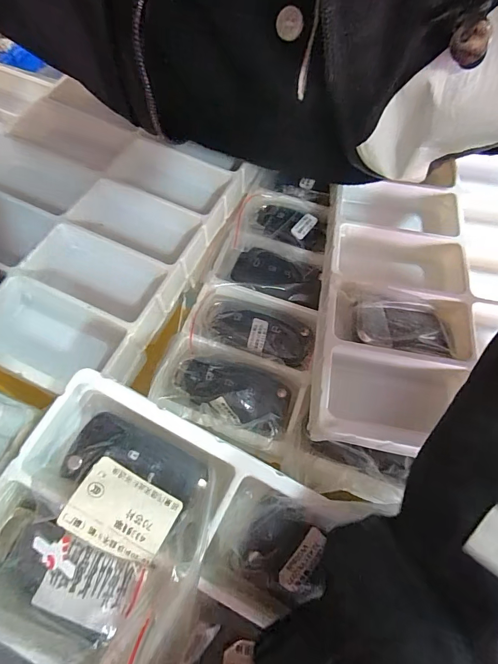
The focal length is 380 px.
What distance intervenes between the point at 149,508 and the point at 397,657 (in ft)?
0.318

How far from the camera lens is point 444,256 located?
0.855 feet

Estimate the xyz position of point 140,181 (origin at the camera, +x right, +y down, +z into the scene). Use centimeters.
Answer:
(-8.2, -11.4, 28.3)

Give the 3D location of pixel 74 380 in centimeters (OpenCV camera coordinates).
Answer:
(-7.8, 2.2, 16.9)

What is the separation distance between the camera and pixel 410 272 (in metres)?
0.270

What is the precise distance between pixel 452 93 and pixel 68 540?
247 mm

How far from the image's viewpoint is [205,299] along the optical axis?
262mm

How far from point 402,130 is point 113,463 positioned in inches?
8.36

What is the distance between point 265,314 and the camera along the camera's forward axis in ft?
0.847

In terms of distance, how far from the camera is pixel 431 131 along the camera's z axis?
0.581ft

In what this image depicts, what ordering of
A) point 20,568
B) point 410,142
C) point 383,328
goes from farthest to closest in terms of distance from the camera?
point 383,328 → point 410,142 → point 20,568

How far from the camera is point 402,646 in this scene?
0.278 ft

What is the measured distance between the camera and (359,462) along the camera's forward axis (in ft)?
0.673

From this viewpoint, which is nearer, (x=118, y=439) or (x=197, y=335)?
(x=118, y=439)

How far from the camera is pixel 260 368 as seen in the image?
9.56 inches

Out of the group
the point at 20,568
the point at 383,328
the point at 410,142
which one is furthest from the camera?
the point at 383,328

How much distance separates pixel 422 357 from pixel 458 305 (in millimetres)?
45

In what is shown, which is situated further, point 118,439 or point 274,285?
point 274,285

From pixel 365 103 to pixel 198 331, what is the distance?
0.156 metres

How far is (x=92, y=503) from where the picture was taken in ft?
0.481

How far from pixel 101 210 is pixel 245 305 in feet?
0.404

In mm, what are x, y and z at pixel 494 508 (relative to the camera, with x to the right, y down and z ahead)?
(66, 48, 101)
